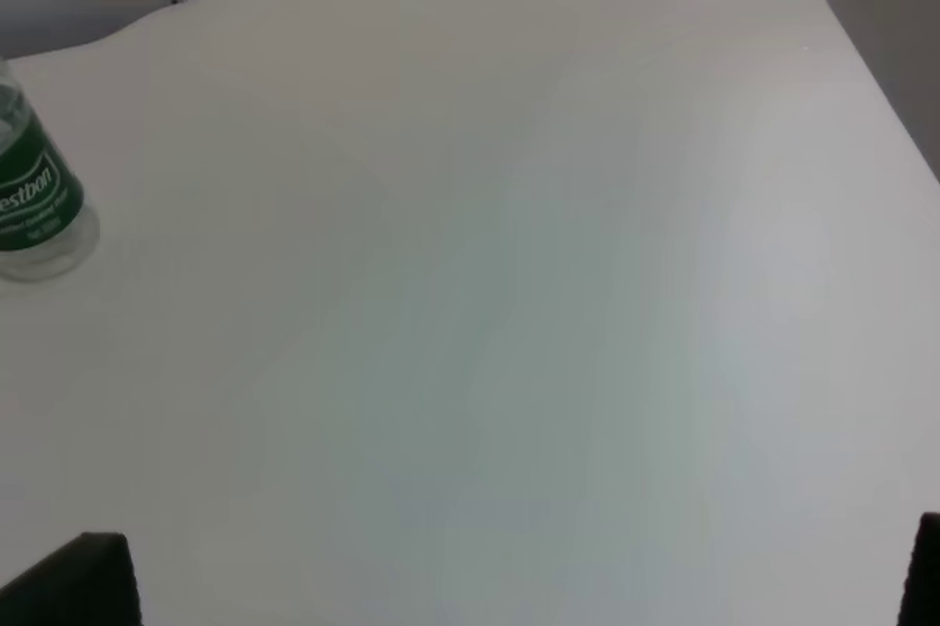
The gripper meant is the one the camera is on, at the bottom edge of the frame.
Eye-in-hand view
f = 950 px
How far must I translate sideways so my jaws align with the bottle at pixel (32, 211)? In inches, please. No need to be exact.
left by 7 inches
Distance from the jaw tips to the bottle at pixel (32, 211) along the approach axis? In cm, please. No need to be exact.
28 centimetres
